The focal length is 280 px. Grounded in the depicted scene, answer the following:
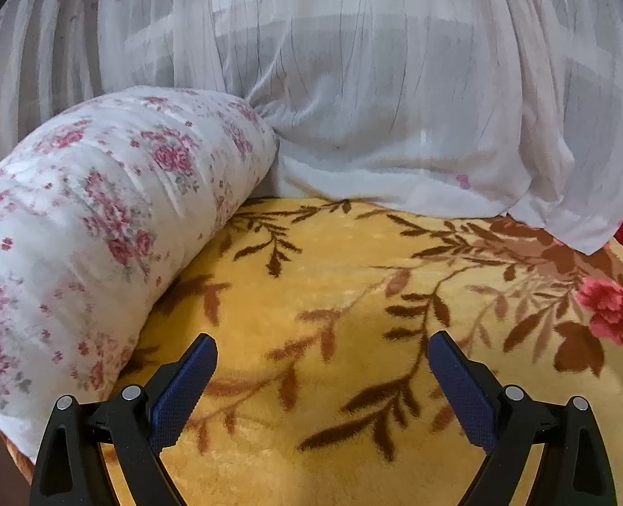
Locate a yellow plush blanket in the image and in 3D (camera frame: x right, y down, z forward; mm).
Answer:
[322,262], at (15, 13, 376)

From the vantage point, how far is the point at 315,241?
430mm

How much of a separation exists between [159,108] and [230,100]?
8.26 inches

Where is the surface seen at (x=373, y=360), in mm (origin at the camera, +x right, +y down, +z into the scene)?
(56, 98, 231)

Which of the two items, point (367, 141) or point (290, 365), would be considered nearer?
point (290, 365)

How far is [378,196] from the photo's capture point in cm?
51.3

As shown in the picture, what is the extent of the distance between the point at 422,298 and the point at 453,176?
12.09 inches

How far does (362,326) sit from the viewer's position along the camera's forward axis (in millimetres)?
268

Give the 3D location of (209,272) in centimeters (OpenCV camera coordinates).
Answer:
(-13.7, 2.5, 35.1)

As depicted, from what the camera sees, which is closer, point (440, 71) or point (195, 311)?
point (195, 311)

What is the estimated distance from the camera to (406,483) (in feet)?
0.41

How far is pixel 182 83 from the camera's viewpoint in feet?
1.62

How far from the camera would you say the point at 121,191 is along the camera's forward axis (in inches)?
7.76

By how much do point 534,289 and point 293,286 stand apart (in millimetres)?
333

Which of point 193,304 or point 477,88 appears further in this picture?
point 477,88

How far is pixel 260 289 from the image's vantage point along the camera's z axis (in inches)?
12.62

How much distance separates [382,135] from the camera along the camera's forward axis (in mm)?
479

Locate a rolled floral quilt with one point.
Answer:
(80, 223)

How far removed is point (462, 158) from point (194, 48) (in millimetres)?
610
